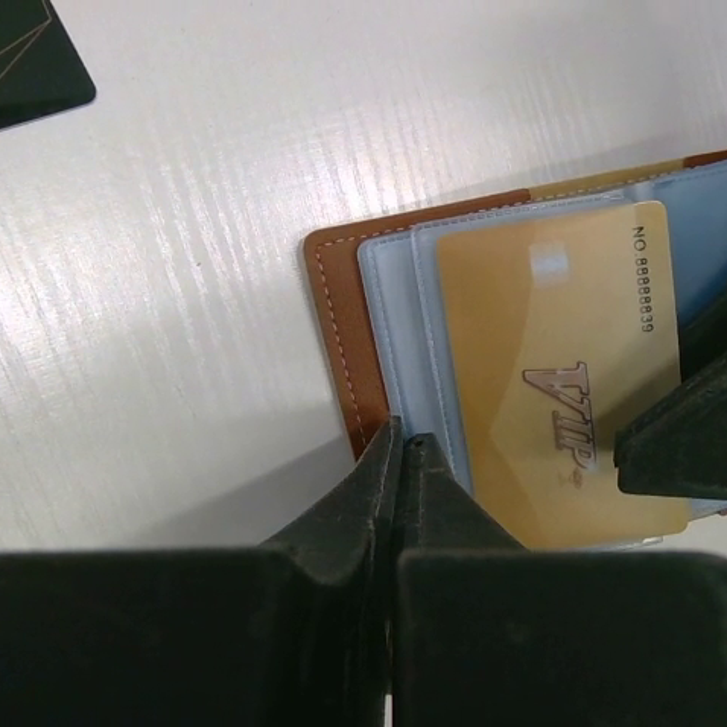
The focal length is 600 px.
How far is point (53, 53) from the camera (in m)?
0.12
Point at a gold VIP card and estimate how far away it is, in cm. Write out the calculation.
Pixel: (560, 303)
Edges: (460, 398), (676, 365)
Span in pixels = √((676 - 460)² + (398 - 365)²) = 219 px
True span ≈ 5.2 cm
Depth = focal length × true span / span in pixels = 600 × 5.2 / 219 = 14.2 cm
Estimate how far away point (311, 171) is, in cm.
14.3
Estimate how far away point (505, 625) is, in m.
0.03
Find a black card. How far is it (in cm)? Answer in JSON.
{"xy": [19, 72], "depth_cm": 11.9}
